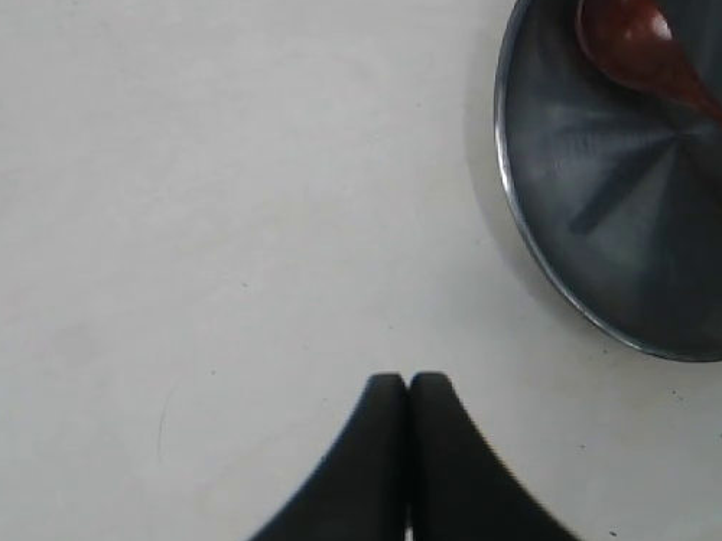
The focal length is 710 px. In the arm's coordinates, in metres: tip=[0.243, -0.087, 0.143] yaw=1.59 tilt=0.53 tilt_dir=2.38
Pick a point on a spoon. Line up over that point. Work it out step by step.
Spoon: at (621, 25)
Spot straight below the gripper: (250, 330)
Offset right in the image ≈ 0.151 m
Offset up in the image ≈ 0.122 m
Image right, in the arm's axes = (cos(yaw), sin(yaw)) = (cos(1.59), sin(1.59)) = (-0.019, 1.000)
Image up, in the arm's axes = (-sin(yaw), cos(yaw)) = (-1.000, -0.019)
Move = offset right × image right + offset up × image up = 0.151 × (-0.019, 1.000) + 0.122 × (-1.000, -0.019) = (-0.125, 0.149) m
New position = tip + move = (0.243, -0.087) + (-0.125, 0.149) = (0.118, 0.062) m
Length of the move = √((-0.125)² + 0.149²) = 0.194 m
Lined up to begin with (within 0.02 m)? 0.194 ≥ 0.02, so no
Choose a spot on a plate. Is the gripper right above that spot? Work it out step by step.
Plate: at (647, 214)
Spot straight below the gripper: (250, 330)
Offset right in the image ≈ 0.172 m
Offset up in the image ≈ 0.044 m
Image right, in the arm's axes = (cos(yaw), sin(yaw)) = (cos(1.59), sin(1.59)) = (-0.019, 1.000)
Image up, in the arm's axes = (-sin(yaw), cos(yaw)) = (-1.000, -0.019)
Move = offset right × image right + offset up × image up = 0.172 × (-0.019, 1.000) + 0.044 × (-1.000, -0.019) = (-0.047, 0.171) m
New position = tip + move = (0.243, -0.087) + (-0.047, 0.171) = (0.196, 0.084) m
Length of the move = √((-0.047)² + 0.171²) = 0.177 m
Lined up (within 0.02 m)? 0.177 ≥ 0.02, so no
